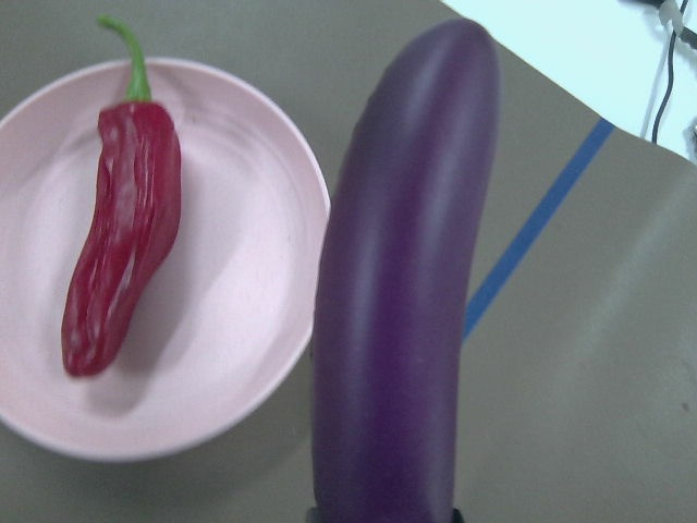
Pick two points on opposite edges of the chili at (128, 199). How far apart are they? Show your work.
Physical span: about 16.2 cm
Opposite edges: (109, 365), (145, 66)
Span in pixels = sqrt((145 - 109)^2 + (365 - 66)^2) = 301 px
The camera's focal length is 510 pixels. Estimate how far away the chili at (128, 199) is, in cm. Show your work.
Distance = focal length * physical span / span in pixels = 510 * 16.2 / 301 = 27.4 cm
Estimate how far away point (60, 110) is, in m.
0.280
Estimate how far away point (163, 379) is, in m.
0.265
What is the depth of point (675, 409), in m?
0.273
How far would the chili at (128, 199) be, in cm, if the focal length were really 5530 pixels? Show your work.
Distance = focal length * physical span / span in pixels = 5530 * 16.2 / 301 = 297.6 cm
